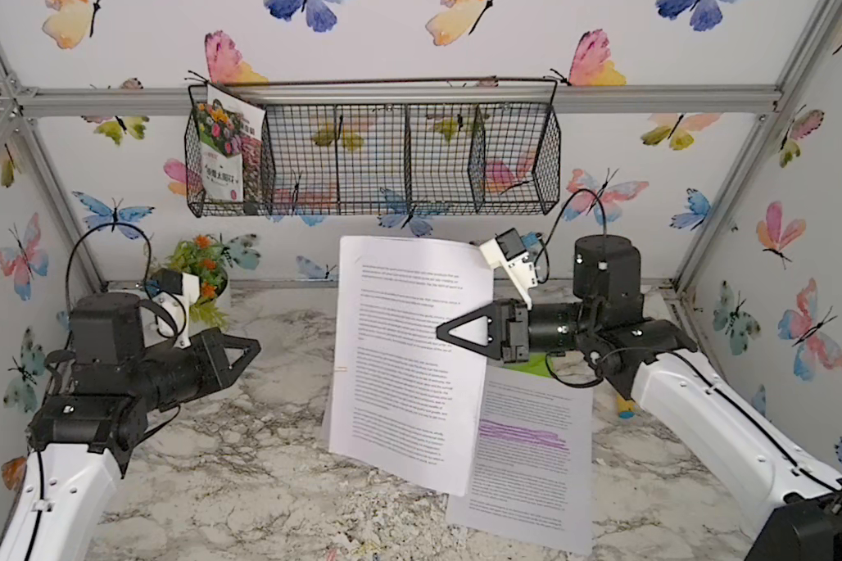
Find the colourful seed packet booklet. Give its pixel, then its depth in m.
(230, 128), 0.888 m
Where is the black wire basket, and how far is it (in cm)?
(445, 145), 100.7 cm
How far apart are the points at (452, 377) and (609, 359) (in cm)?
18.3
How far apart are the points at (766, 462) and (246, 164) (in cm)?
73.7
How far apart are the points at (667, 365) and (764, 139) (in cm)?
65.0
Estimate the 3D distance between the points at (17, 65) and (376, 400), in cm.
73.9
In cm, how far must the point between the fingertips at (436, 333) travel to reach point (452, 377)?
5.5
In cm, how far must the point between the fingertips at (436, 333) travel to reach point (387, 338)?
7.6
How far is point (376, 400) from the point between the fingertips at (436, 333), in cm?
13.2
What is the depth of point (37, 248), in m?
1.077
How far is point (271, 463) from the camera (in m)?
0.989
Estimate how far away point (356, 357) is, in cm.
80.9
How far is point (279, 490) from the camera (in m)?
0.955
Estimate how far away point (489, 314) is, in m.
0.699
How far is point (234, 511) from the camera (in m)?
0.936
